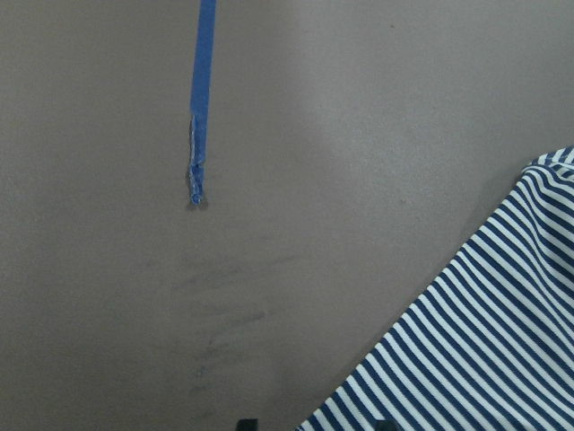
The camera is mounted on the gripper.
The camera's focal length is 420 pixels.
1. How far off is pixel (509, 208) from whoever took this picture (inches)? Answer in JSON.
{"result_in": 8.3}
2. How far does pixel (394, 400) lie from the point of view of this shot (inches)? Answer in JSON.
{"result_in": 6.6}
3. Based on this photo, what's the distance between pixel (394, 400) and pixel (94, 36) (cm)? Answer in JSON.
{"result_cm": 25.3}
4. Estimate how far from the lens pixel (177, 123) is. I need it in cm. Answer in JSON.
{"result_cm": 22.3}
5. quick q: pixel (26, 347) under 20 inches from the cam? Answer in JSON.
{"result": true}
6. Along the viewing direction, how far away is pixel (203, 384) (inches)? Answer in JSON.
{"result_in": 6.5}
